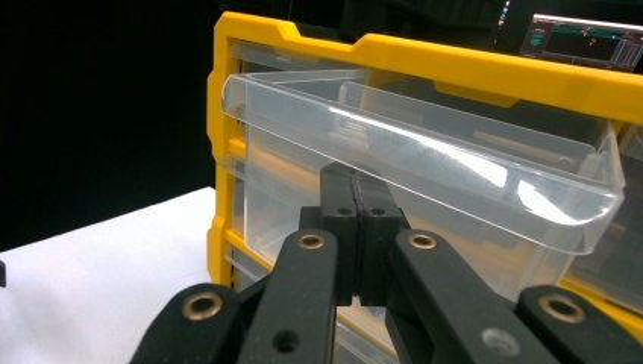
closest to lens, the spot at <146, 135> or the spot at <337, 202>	spot at <337, 202>
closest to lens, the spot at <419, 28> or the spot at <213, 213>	spot at <213, 213>
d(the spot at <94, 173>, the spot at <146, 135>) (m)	0.19
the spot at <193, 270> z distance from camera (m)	0.44
